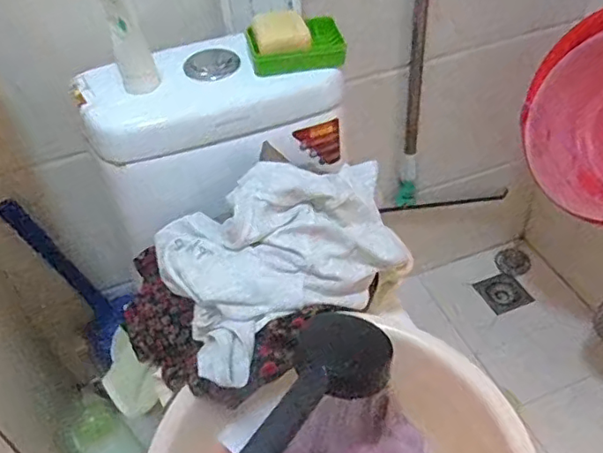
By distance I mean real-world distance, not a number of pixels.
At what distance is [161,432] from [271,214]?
0.247 m

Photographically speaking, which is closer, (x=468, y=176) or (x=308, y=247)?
(x=308, y=247)

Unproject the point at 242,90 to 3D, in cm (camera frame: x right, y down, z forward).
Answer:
(-7.2, -16.5, 70.2)

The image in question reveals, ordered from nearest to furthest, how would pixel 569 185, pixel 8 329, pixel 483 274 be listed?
pixel 8 329
pixel 569 185
pixel 483 274

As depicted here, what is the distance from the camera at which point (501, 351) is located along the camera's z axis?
4.044 ft

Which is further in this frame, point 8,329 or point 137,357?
point 8,329

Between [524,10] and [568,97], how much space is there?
0.608 ft

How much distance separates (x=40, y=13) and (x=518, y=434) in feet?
2.467

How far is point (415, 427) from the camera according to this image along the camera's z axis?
633 millimetres

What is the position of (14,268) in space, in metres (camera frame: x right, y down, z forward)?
(-0.486, 0.070, 0.960)

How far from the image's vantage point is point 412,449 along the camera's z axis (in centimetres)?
57.8

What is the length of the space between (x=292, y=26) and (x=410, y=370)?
417 millimetres

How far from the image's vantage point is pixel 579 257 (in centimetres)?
137.0

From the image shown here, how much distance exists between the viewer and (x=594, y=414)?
1.129 m

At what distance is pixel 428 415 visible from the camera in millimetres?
635

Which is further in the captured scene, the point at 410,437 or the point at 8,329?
the point at 8,329

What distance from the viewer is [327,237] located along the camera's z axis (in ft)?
2.082

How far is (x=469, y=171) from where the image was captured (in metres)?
1.203

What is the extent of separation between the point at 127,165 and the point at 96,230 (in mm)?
301

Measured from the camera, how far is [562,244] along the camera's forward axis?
4.531 feet

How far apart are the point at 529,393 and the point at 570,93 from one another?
1.980 ft

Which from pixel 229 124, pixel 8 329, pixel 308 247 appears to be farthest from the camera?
pixel 8 329

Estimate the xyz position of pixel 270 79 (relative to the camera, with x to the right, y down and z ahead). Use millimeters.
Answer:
(-38, -178, 700)
